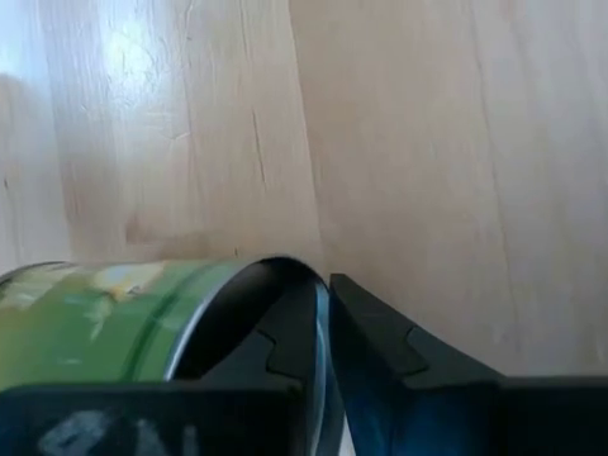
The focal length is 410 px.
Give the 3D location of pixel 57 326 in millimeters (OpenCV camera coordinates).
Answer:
(-55, 22, 89)

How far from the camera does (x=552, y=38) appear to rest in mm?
87

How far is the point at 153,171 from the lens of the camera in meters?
0.164

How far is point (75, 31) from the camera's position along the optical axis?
0.189 m

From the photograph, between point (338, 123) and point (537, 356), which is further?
point (338, 123)

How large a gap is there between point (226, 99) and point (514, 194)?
0.095m

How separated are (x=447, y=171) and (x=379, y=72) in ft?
0.105

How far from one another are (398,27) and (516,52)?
1.15 inches

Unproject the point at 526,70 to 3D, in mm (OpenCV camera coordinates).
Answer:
(48, -34, 89)

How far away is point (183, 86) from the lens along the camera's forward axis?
15.2 centimetres

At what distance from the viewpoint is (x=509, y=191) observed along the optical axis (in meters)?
0.093

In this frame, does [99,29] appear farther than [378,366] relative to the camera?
Yes

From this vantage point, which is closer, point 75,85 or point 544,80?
point 544,80

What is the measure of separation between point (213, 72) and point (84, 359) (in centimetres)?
10.3

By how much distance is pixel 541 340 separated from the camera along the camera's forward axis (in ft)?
0.290

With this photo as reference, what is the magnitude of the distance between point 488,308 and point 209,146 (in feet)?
0.336

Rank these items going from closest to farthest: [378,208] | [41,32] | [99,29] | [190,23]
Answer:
1. [378,208]
2. [190,23]
3. [99,29]
4. [41,32]

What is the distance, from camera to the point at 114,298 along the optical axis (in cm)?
9.3

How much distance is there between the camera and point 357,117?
11.2cm

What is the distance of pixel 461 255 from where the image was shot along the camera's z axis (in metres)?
0.099

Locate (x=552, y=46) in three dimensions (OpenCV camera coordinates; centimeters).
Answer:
(5.1, -3.8, 8.7)

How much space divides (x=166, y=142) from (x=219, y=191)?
0.036m

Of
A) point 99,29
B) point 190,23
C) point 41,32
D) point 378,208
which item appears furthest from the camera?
point 41,32
